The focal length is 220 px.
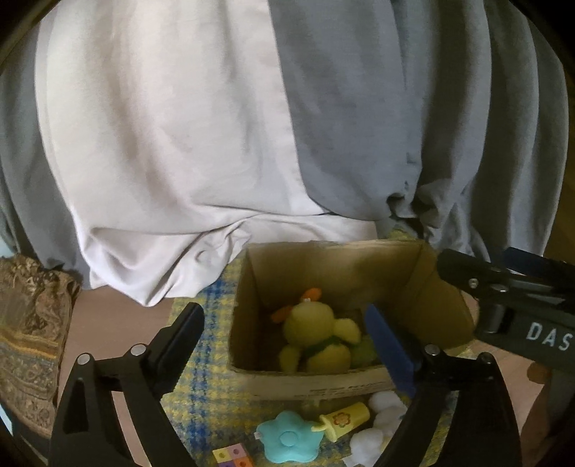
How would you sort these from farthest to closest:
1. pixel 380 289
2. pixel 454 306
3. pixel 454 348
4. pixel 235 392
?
1. pixel 380 289
2. pixel 235 392
3. pixel 454 306
4. pixel 454 348

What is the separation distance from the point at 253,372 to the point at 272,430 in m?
0.135

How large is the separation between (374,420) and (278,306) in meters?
0.218

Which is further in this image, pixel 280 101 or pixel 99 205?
pixel 280 101

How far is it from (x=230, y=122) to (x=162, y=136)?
0.109 meters

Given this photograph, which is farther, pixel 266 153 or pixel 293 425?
pixel 266 153

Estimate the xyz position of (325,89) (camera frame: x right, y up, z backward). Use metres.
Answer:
(0.056, 0.219, -0.256)

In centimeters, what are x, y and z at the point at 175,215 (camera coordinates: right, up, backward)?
(-17.7, 4.5, -32.2)

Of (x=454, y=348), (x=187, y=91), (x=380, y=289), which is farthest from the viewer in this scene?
(x=380, y=289)

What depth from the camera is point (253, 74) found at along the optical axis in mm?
262

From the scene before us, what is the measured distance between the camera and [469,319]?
0.157 meters

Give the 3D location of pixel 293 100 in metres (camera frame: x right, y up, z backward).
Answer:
(0.012, 0.227, -0.296)

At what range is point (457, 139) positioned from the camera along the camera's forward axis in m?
0.233

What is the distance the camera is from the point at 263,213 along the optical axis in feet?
1.359

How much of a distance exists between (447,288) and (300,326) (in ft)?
0.600

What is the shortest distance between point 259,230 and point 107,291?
1.287 feet

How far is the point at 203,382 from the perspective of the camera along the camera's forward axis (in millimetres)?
261

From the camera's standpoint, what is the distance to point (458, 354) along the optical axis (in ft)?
0.451

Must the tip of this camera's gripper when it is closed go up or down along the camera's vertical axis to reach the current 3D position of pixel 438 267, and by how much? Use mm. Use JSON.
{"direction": "up", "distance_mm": 21}

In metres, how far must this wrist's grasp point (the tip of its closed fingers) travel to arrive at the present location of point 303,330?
0.145

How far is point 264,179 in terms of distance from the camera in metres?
0.347

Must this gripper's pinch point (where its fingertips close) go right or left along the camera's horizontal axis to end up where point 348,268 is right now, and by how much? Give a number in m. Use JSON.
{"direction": "right", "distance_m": 0.079}

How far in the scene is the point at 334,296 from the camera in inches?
12.19

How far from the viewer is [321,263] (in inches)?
10.43

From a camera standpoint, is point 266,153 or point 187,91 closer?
point 187,91

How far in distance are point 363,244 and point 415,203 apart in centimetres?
27.2

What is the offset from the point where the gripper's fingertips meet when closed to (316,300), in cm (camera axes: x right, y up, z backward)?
(4.2, -4.2, -16.1)
